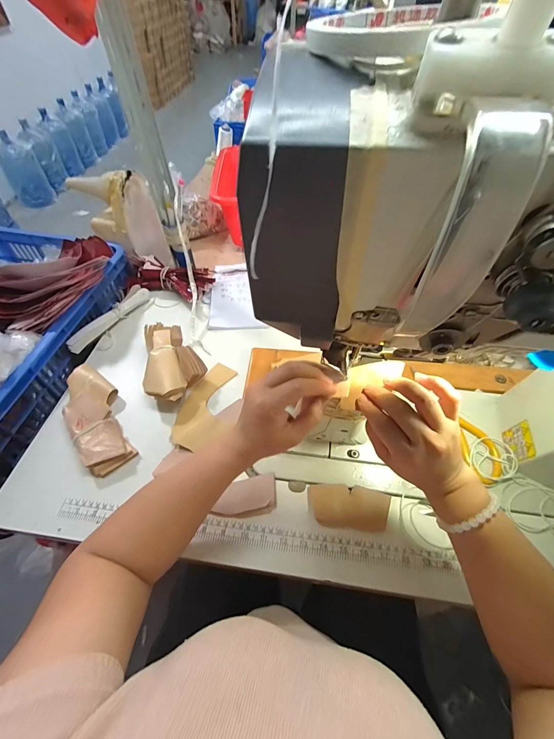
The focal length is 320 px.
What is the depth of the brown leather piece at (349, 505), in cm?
43.8
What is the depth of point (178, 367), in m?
0.528
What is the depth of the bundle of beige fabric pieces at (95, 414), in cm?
51.8
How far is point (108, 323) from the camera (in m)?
0.649
